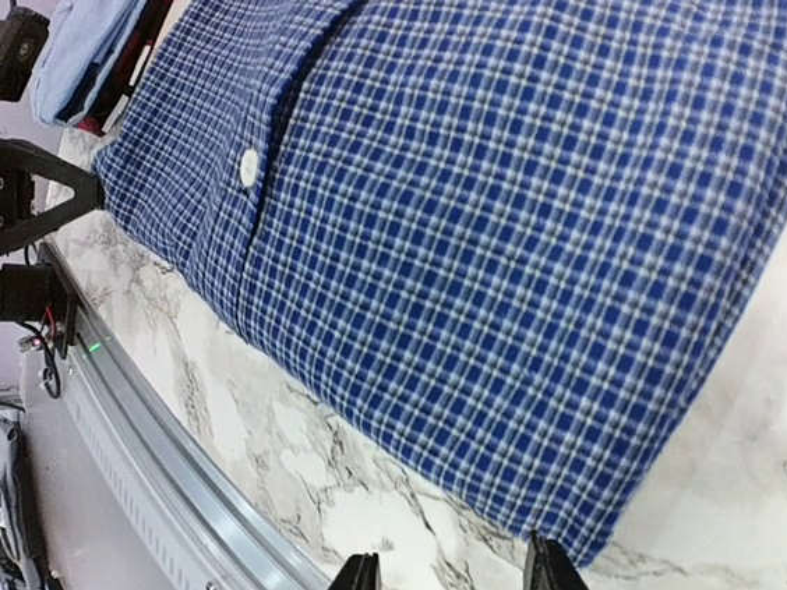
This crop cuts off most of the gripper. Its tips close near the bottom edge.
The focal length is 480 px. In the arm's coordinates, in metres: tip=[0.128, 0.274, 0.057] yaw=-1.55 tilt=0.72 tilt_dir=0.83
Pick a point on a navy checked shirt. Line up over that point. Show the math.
Navy checked shirt: at (491, 219)
Where the gripper would land: (499, 530)
Gap right in the picture ≈ -0.001 m
Gap up in the picture ≈ 0.081 m
Picture right, in the arm's axes = (cos(yaw), sin(yaw)) = (cos(-1.55), sin(-1.55)) = (0.021, -1.000)
Picture up, in the arm's axes = (-sin(yaw), cos(yaw)) = (1.000, 0.021)
Move = gap right × picture right + gap up × picture up = -0.001 × (0.021, -1.000) + 0.081 × (1.000, 0.021) = (0.081, 0.003) m
New position = tip + move = (0.128, 0.274) + (0.081, 0.003) = (0.209, 0.277) m
Distance to move = √(0.081² + 0.003²) = 0.081 m
Lined up before moving (within 0.02 m)? 0.081 ≥ 0.02, so no
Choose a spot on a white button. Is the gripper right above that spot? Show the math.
White button: at (249, 168)
Where the gripper would land: (499, 530)
Gap right in the picture ≈ -0.077 m
Gap up in the picture ≈ 0.107 m
Picture right, in the arm's axes = (cos(yaw), sin(yaw)) = (cos(-1.55), sin(-1.55)) = (0.021, -1.000)
Picture up, in the arm's axes = (-sin(yaw), cos(yaw)) = (1.000, 0.021)
Move = gap right × picture right + gap up × picture up = -0.077 × (0.021, -1.000) + 0.107 × (1.000, 0.021) = (0.105, 0.079) m
New position = tip + move = (0.128, 0.274) + (0.105, 0.079) = (0.233, 0.353) m
Distance to move = √(0.105² + 0.079²) = 0.131 m
Lined up (within 0.02 m)? 0.131 ≥ 0.02, so no
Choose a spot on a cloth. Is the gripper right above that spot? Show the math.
Cloth: at (91, 31)
Where the gripper would land: (499, 530)
Gap right in the picture ≈ -0.328 m
Gap up in the picture ≈ 0.304 m
Picture right, in the arm's axes = (cos(yaw), sin(yaw)) = (cos(-1.55), sin(-1.55)) = (0.021, -1.000)
Picture up, in the arm's axes = (-sin(yaw), cos(yaw)) = (1.000, 0.021)
Move = gap right × picture right + gap up × picture up = -0.328 × (0.021, -1.000) + 0.304 × (1.000, 0.021) = (0.297, 0.334) m
New position = tip + move = (0.128, 0.274) + (0.297, 0.334) = (0.425, 0.608) m
Distance to move = √(0.297² + 0.334²) = 0.447 m
Lined up (within 0.02 m)? 0.447 ≥ 0.02, so no
